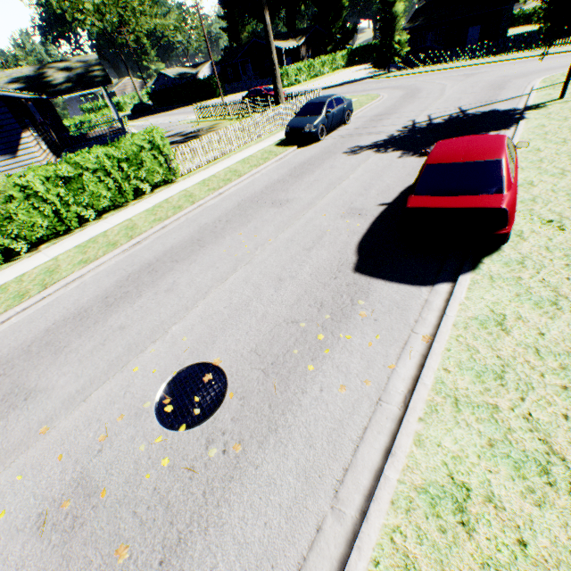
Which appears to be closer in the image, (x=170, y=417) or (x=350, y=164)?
(x=170, y=417)

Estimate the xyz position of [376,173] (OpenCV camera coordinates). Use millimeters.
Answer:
(3174, -3925, 10008)

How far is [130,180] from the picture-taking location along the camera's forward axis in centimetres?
1209

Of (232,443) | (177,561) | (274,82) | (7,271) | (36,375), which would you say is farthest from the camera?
(274,82)

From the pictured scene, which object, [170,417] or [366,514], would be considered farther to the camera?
[170,417]

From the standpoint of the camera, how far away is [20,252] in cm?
980

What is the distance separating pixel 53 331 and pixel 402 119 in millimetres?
17328

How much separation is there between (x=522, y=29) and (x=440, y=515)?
2751 inches

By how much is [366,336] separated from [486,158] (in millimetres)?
4055

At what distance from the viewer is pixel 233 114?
27.2m

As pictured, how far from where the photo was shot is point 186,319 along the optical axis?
5.80m

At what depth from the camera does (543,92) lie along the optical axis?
13883 mm

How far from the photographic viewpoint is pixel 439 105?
16.0m

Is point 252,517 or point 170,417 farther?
point 170,417

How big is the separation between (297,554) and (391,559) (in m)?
0.88

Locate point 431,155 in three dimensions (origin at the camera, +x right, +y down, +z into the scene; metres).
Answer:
(3.08, -2.74, 6.02)

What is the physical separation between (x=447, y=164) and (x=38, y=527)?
8316 millimetres

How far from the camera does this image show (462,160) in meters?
5.47

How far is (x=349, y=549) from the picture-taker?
2775mm

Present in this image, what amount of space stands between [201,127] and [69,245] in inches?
840

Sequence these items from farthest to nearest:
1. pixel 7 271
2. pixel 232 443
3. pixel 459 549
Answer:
pixel 7 271 → pixel 232 443 → pixel 459 549

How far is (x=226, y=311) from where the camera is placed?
577cm

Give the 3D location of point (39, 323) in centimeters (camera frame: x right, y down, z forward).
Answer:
(-574, 89, 667)
